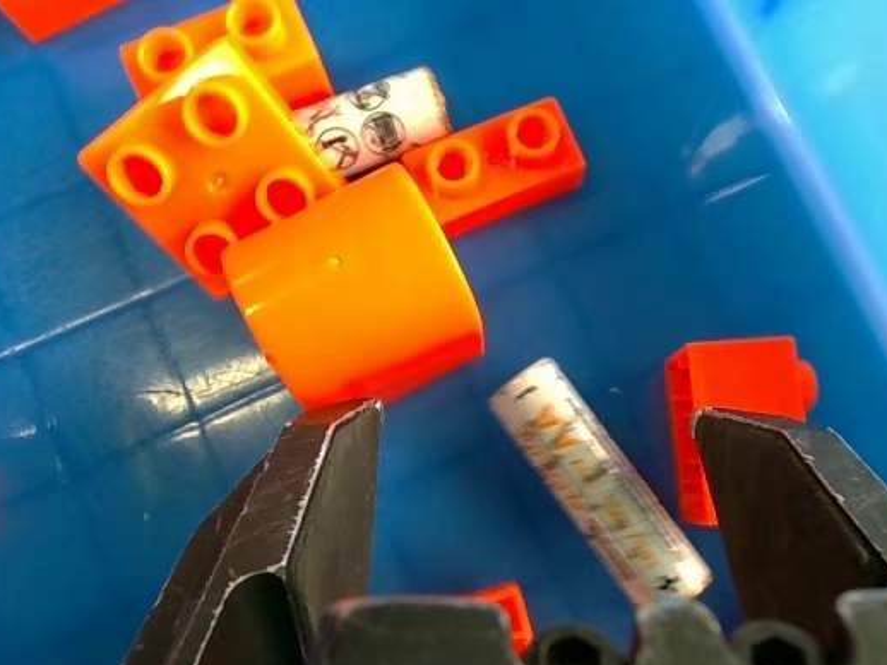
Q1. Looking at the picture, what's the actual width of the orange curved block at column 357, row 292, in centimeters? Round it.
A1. 3

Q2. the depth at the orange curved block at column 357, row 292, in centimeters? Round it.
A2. 10

